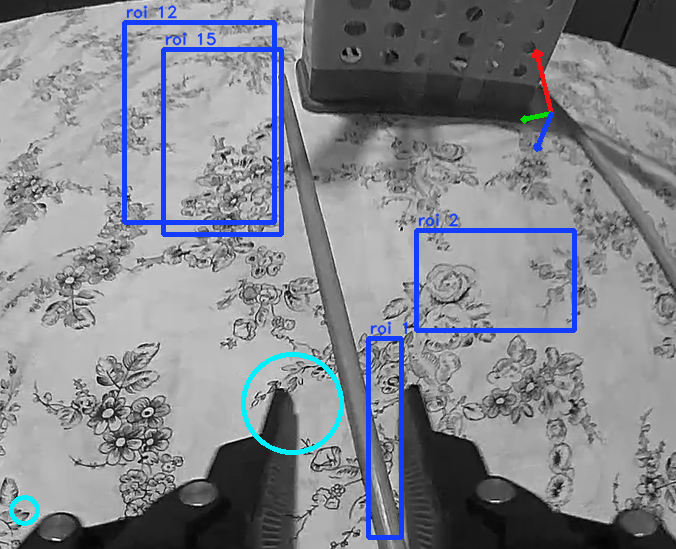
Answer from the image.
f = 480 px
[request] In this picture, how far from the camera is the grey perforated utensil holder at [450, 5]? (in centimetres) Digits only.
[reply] 19.1
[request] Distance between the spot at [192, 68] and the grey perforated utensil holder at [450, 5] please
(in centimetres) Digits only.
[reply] 14.6
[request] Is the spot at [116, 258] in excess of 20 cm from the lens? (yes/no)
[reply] No.
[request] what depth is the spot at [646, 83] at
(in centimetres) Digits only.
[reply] 34.4
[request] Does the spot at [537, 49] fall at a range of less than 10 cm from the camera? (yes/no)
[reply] No.
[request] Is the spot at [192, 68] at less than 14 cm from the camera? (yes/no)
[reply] No.
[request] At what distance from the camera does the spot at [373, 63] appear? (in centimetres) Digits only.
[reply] 21.4
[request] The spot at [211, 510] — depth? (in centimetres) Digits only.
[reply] 7.2
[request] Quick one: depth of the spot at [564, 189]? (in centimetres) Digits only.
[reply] 21.4
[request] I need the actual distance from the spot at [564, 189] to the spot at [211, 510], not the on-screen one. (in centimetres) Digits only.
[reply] 21.1
